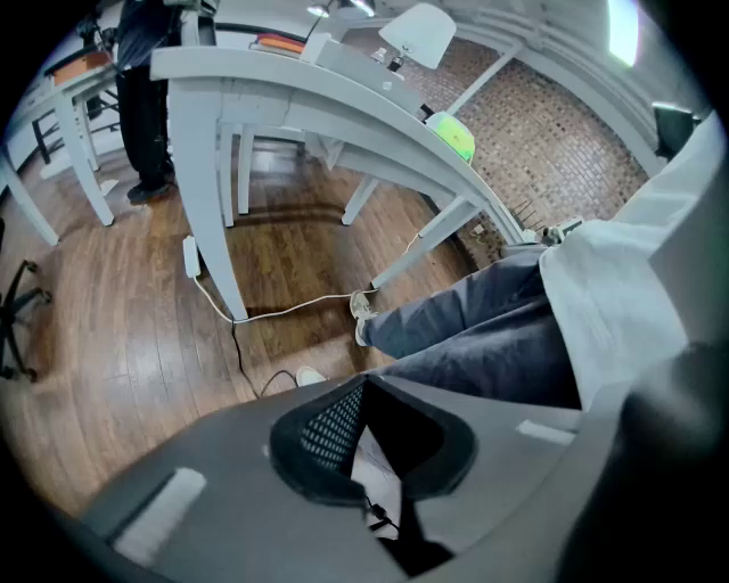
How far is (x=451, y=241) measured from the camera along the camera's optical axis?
2.01 metres

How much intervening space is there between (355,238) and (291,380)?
929mm

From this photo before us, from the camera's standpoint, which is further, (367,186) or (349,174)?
(349,174)

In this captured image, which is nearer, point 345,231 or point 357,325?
point 357,325

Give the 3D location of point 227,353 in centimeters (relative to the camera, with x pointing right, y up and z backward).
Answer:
(-52.2, -23.9, -53.4)

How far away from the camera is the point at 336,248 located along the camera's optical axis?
1021 millimetres

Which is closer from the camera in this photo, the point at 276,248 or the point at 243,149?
the point at 243,149

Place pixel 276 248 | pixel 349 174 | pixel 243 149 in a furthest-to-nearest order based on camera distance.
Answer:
1. pixel 349 174
2. pixel 276 248
3. pixel 243 149

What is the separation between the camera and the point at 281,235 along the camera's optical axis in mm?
863

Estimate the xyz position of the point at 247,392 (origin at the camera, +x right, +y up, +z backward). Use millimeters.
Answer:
(-434, -378, -515)

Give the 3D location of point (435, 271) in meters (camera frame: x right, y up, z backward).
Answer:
(0.658, 0.181, -1.506)

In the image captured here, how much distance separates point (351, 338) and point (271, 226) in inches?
29.37

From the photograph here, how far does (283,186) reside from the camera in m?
1.00

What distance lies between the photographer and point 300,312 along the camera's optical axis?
75.5 cm

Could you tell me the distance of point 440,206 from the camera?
2098mm

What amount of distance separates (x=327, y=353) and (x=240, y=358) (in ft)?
1.19

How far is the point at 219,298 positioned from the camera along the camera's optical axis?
1.936 feet

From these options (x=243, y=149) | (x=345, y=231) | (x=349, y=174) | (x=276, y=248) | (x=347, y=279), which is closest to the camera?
(x=243, y=149)

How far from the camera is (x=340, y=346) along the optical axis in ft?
2.58

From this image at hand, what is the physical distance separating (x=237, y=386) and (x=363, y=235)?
1.14m

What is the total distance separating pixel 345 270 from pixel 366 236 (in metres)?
0.38

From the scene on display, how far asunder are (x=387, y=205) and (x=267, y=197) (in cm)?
110.2

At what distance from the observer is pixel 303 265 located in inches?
33.85
